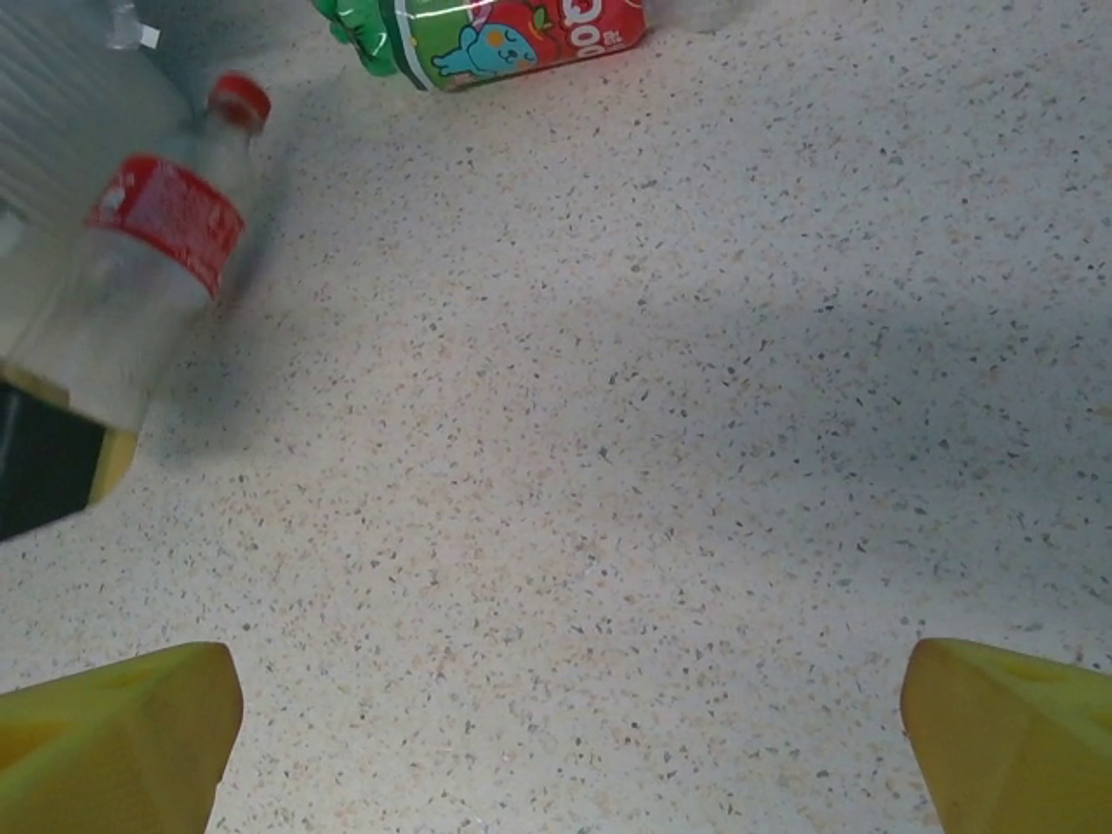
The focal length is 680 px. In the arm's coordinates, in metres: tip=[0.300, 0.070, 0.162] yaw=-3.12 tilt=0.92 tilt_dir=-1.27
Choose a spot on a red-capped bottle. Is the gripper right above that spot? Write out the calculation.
Red-capped bottle: pixel (153, 261)
Going straight down, the gripper lands at: (727, 702)
Error right in the image ≈ -0.227 m
Error up in the image ≈ 0.186 m
Image right, in the arm's axes = (cos(yaw), sin(yaw)) = (cos(-3.12), sin(-3.12)) = (-1.000, -0.022)
Image up, in the arm's axes = (-sin(yaw), cos(yaw)) = (0.022, -1.000)
Move = error right * image right + error up * image up = -0.227 * (-1.000, -0.022) + 0.186 * (0.022, -1.000) = (0.231, -0.181) m
New position = tip + move = (0.300, 0.070) + (0.231, -0.181) = (0.531, -0.111) m
Distance to move = sqrt(0.231^2 + (-0.181)^2) = 0.293 m
Lined up (within 0.02 m)? 0.293 >= 0.02, so no
